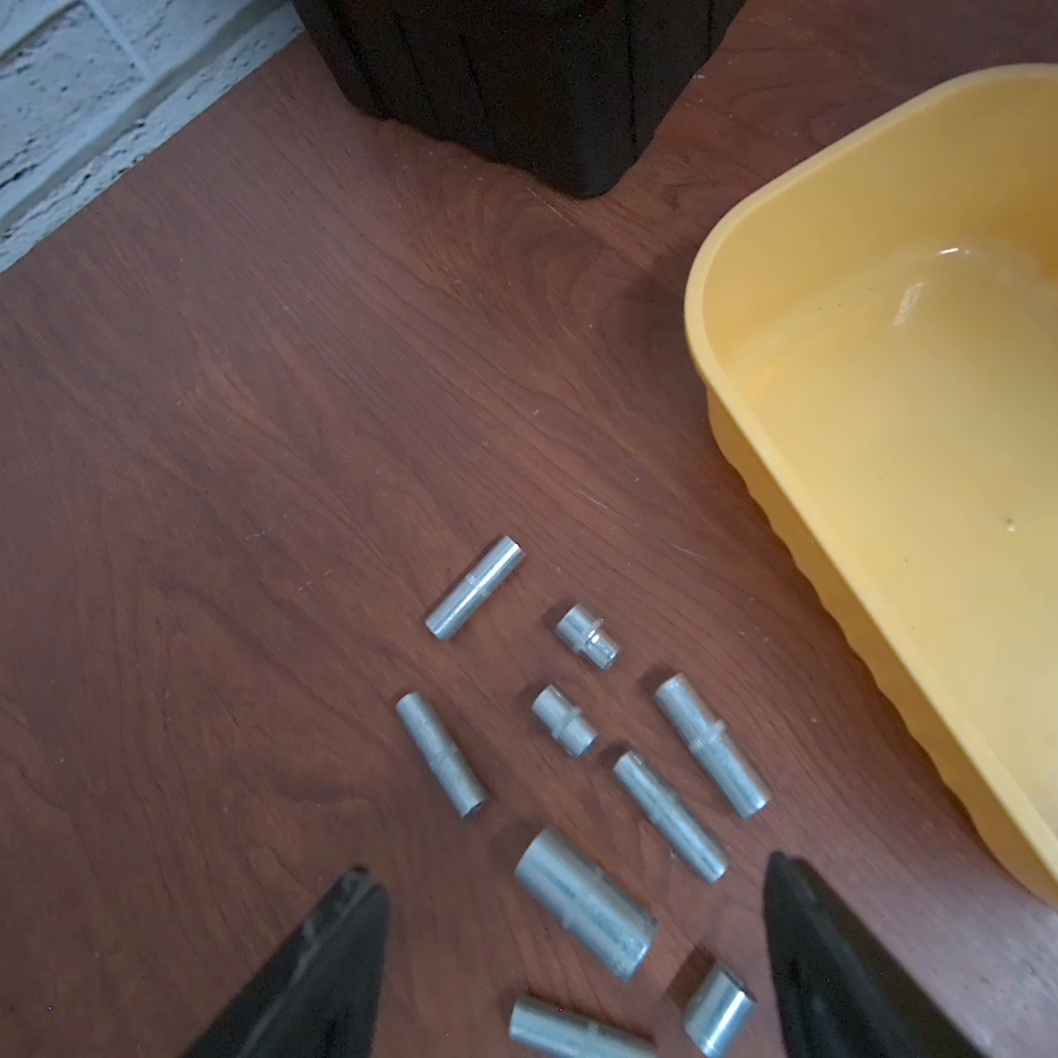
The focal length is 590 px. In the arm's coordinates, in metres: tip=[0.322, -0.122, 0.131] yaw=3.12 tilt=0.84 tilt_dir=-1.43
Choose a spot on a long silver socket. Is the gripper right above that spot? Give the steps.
Long silver socket: pixel (555, 872)
Going straight down, the gripper lands at: (646, 823)
Gap right in the picture ~ -0.030 m
Gap up in the picture ~ -0.014 m
Picture right, in the arm's axes = (cos(yaw), sin(yaw)) = (cos(3.12), sin(3.12)) = (-1.000, 0.022)
Picture up, in the arm's axes = (-sin(yaw), cos(yaw)) = (-0.022, -1.000)
Move = gap right * picture right + gap up * picture up = -0.030 * (-1.000, 0.022) + (-0.014) * (-0.022, -1.000) = (0.030, 0.013) m
Target = tip + move = (0.322, -0.122) + (0.030, 0.013) = (0.352, -0.109) m
Length of the move = sqrt(0.030**2 + 0.013**2) = 0.033 m
Lined up (within 0.02 m)? 0.033 >= 0.02, so no
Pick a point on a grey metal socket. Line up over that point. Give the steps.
Grey metal socket: pixel (691, 839)
Going straight down, the gripper lands at: (646, 823)
Gap right in the picture ~ 0.014 m
Gap up in the picture ~ -0.005 m
Picture right, in the arm's axes = (cos(yaw), sin(yaw)) = (cos(3.12), sin(3.12)) = (-1.000, 0.022)
Picture up, in the arm's axes = (-sin(yaw), cos(yaw)) = (-0.022, -1.000)
Move = gap right * picture right + gap up * picture up = 0.014 * (-1.000, 0.022) + (-0.005) * (-0.022, -1.000) = (-0.014, 0.005) m
Target = tip + move = (0.322, -0.122) + (-0.014, 0.005) = (0.308, -0.117) m
Length of the move = sqrt((-0.014)**2 + 0.005**2) = 0.015 m
Already lined up (within 0.02 m)? 0.015 < 0.02, so yes
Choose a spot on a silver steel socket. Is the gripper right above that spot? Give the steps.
Silver steel socket: pixel (444, 758)
Going straight down, the gripper lands at: (646, 823)
Gap right in the picture ~ -0.072 m
Gap up in the picture ~ 0.019 m
Picture right, in the arm's axes = (cos(yaw), sin(yaw)) = (cos(3.12), sin(3.12)) = (-1.000, 0.022)
Picture up, in the arm's axes = (-sin(yaw), cos(yaw)) = (-0.022, -1.000)
Move = gap right * picture right + gap up * picture up = -0.072 * (-1.000, 0.022) + 0.019 * (-0.022, -1.000) = (0.072, -0.021) m
Target = tip + move = (0.322, -0.122) + (0.072, -0.021) = (0.394, -0.143) m
Length of the move = sqrt(0.072**2 + (-0.021)**2) = 0.075 m
Lined up (within 0.02 m)? 0.075 >= 0.02, so no
